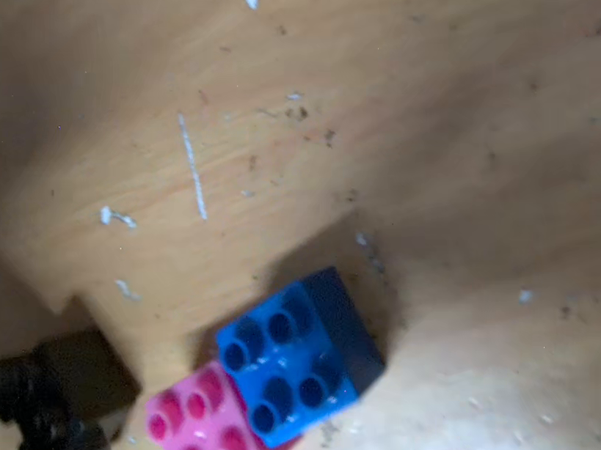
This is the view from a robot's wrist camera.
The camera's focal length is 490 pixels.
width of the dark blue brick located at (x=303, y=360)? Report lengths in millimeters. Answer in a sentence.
I'd say 36 millimeters.

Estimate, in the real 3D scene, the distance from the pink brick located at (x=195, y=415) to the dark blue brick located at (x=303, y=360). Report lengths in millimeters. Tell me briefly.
About 40 millimeters apart.

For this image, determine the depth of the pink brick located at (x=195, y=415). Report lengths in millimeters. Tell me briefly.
Around 138 millimeters.

